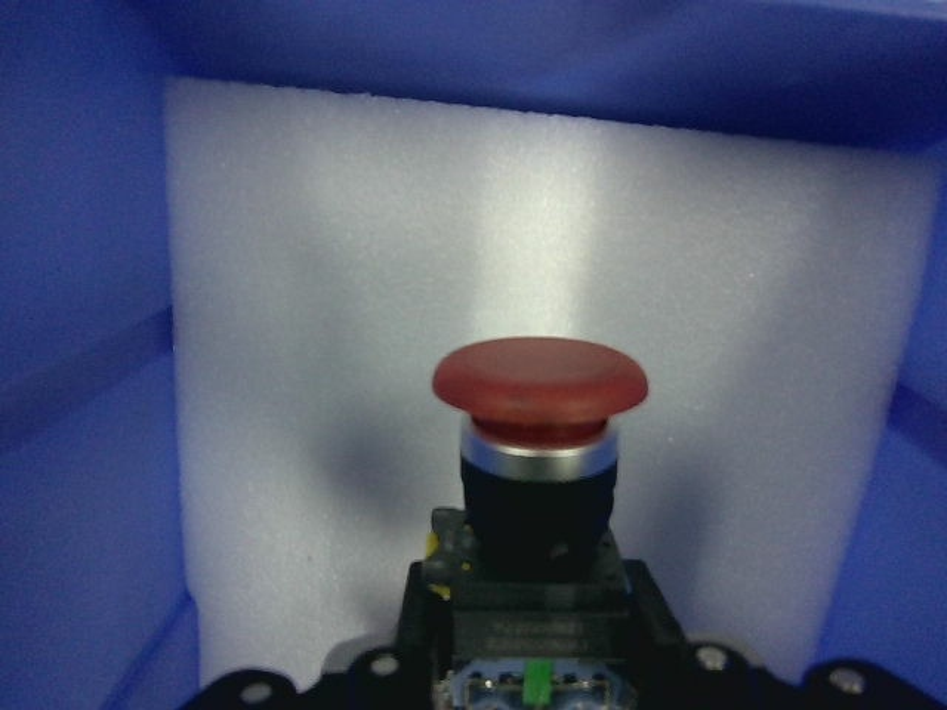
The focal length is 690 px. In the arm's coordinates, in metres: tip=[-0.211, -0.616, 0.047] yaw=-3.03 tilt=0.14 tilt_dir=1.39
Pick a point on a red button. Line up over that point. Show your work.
Red button: pixel (548, 392)
Where the gripper would land: (523, 531)
Offset right in the image ≈ 0.003 m
Offset up in the image ≈ 0.056 m
Image right, in the arm's axes = (cos(yaw), sin(yaw)) = (cos(-3.03), sin(-3.03)) = (-0.994, -0.111)
Image up, in the arm's axes = (-sin(yaw), cos(yaw)) = (0.111, -0.994)
Move = offset right · image right + offset up · image up = 0.003 · (-0.994, -0.111) + 0.056 · (0.111, -0.994) = (0.003, -0.056) m
Target = tip + move = (-0.211, -0.616) + (0.003, -0.056) = (-0.208, -0.672) m
Length of the move = √(0.003² + (-0.056)²) = 0.056 m
Lined up before moving (within 0.02 m)? 0.056 ≥ 0.02, so no
